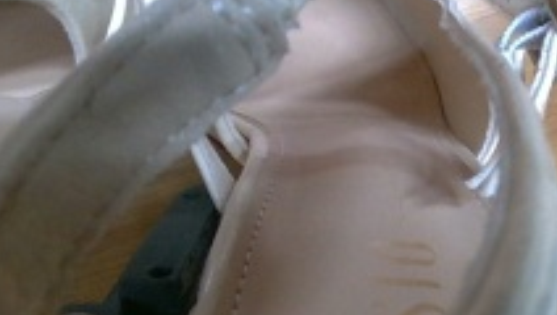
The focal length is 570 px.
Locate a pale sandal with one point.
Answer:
(337, 308)

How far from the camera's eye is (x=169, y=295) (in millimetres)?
72

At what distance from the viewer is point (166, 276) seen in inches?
3.01

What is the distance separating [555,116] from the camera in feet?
0.607

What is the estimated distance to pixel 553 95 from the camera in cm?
19.1
